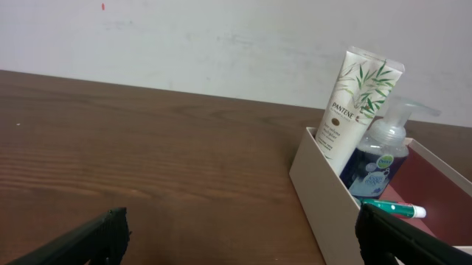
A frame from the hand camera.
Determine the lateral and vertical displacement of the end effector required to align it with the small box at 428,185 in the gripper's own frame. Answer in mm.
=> right by 282 mm, down by 150 mm
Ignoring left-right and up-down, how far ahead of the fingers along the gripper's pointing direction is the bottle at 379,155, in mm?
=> ~201 mm
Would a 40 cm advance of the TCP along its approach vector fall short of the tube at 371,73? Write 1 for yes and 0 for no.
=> 0
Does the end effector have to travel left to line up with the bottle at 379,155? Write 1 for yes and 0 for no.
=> 0
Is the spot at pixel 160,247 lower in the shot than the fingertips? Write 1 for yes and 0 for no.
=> 1
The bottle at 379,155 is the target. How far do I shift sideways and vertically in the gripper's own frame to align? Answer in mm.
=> right by 190 mm, down by 95 mm
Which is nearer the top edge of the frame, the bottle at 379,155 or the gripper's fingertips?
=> the bottle at 379,155
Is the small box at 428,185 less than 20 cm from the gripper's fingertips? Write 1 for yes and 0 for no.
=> 0
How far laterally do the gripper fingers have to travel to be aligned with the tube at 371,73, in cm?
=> right by 14.8 cm
